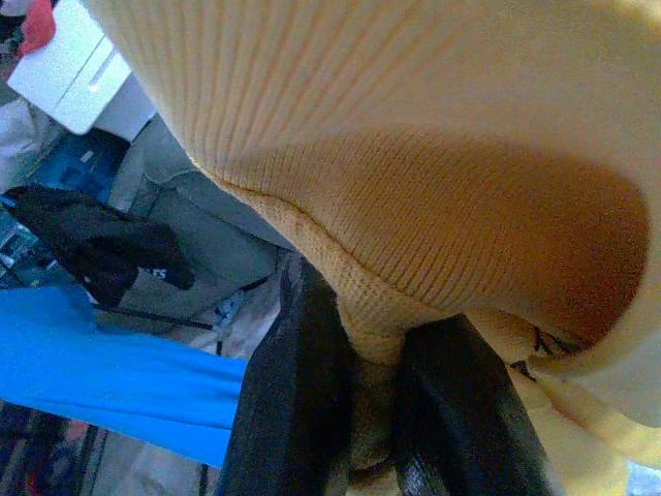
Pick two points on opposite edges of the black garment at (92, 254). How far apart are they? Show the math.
True size ~ 15.6 cm
Endpoints: (82, 284), (110, 207)
Size in the image = sqrt((110 - 82)**2 + (284 - 207)**2) = 82 px
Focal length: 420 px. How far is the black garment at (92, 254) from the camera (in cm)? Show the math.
Distance from the camera = focal length * true size / size in the image = 420 * 15.6 / 82 = 79.9 cm
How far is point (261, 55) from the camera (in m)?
0.058
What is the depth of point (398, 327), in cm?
6.1
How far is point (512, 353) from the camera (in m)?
0.090
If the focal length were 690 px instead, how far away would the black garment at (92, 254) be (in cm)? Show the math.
Distance from the camera = focal length * true size / size in the image = 690 * 15.6 / 82 = 131.3 cm
